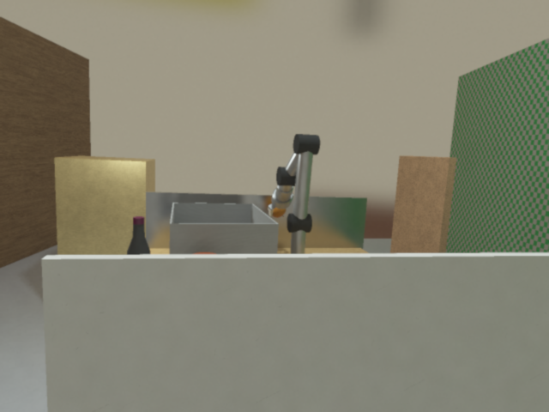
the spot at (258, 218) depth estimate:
1.33 m
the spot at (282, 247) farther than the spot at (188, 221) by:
0.28 m
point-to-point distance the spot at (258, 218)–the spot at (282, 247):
0.39 m
